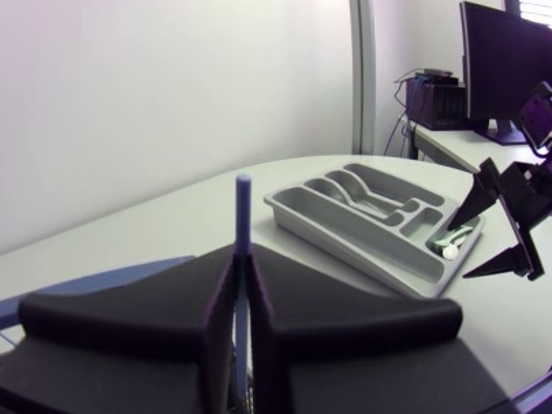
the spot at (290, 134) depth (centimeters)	104
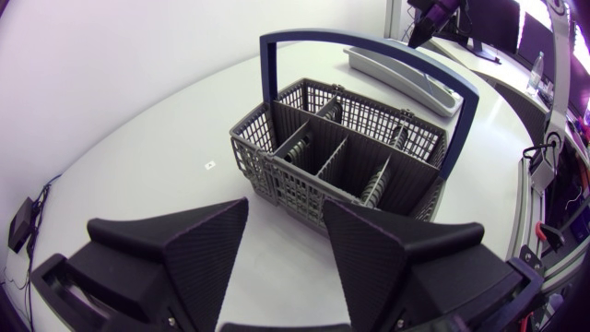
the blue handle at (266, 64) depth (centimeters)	21
